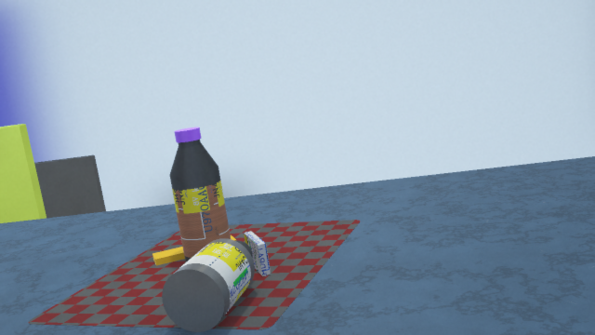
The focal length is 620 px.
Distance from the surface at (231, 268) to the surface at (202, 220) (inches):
6.1 inches
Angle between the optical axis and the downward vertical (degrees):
80 deg
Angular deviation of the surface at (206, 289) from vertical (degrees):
0 deg
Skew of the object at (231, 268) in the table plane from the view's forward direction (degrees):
16 deg
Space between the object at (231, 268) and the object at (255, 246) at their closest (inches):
0.3 inches
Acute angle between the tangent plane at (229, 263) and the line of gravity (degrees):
39 deg
